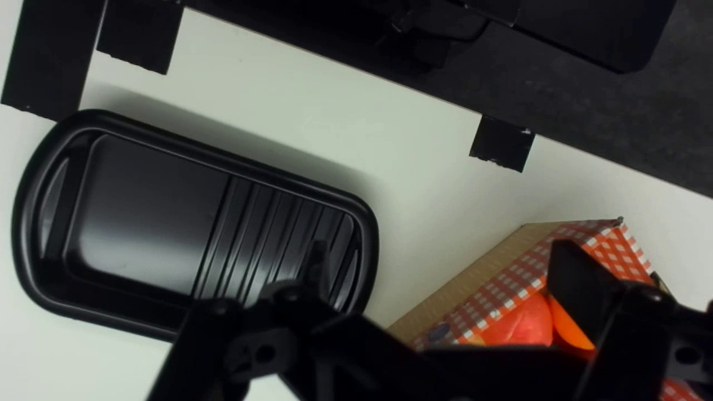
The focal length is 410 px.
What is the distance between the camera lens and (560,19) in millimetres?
371

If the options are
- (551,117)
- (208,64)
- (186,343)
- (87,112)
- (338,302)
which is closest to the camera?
(186,343)

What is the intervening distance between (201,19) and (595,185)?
13.71 inches

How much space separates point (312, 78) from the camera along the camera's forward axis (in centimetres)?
31.4

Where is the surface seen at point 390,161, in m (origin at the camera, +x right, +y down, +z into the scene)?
(0.026, -0.033, 0.335)

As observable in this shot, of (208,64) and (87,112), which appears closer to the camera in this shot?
(87,112)

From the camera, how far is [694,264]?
38.5cm

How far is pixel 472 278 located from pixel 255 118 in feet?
0.701

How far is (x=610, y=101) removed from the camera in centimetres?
114.3

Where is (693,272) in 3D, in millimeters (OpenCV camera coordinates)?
(317, 67, 387)

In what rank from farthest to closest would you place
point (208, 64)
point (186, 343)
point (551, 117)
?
point (551, 117) → point (208, 64) → point (186, 343)

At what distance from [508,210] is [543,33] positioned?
0.543 ft

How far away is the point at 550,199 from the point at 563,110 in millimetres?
904

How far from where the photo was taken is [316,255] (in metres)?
0.140

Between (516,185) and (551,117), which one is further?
(551,117)

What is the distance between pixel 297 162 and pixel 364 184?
57 mm

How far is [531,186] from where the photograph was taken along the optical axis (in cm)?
35.3

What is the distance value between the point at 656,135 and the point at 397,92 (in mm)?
1201

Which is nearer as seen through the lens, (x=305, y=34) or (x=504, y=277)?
(x=504, y=277)

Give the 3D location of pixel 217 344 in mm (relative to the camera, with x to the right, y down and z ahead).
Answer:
(-32, 33, 94)

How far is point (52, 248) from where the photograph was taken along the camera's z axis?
31.0 cm

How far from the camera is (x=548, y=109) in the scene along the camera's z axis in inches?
44.05

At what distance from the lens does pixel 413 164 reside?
338mm
